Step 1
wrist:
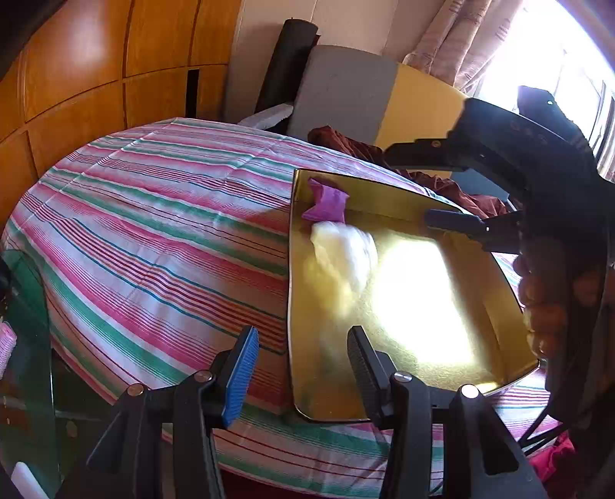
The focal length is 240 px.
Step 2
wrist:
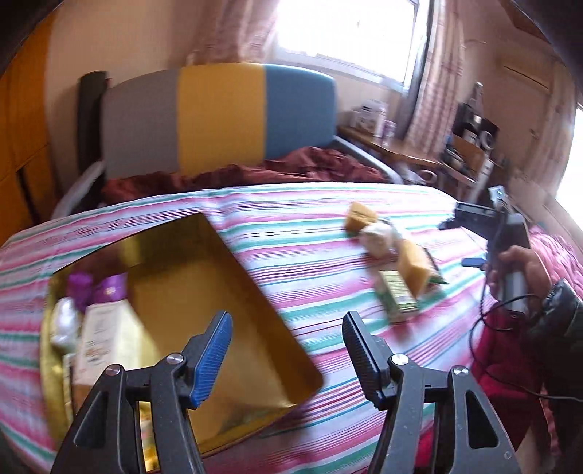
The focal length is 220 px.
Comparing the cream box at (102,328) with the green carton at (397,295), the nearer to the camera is the cream box.
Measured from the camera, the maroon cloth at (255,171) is twenty inches away.
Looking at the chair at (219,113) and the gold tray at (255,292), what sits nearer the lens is the gold tray.
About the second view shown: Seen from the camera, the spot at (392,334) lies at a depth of ten inches.
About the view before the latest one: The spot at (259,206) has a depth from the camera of twelve inches.
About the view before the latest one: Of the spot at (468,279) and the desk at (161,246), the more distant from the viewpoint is the spot at (468,279).
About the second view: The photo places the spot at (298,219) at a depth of sixteen inches.
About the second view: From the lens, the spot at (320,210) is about eighteen inches away.
